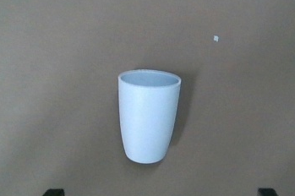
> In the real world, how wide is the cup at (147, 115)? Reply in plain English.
Best guess: 7.3 centimetres.
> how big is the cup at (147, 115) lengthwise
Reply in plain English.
I make the cup at (147, 115) about 12.6 centimetres.
